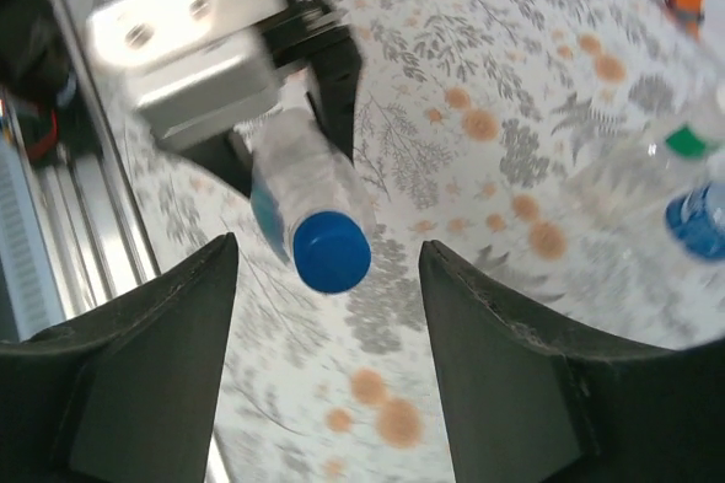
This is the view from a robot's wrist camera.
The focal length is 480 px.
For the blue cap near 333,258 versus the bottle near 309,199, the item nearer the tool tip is the blue cap.
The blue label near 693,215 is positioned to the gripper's right.
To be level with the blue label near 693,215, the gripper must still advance 16.6 centimetres.
